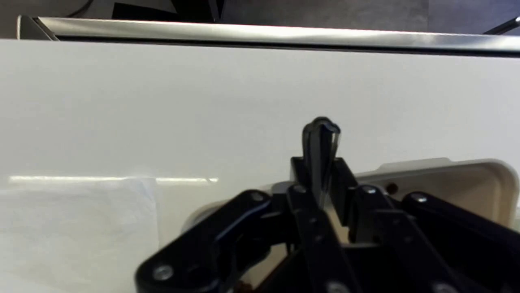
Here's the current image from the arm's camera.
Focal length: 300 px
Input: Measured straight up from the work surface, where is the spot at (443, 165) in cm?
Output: 8.3
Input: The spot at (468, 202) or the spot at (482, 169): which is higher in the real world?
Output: spot at (482, 169)
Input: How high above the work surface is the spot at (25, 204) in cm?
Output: 0.0
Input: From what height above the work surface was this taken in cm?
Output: 27.3
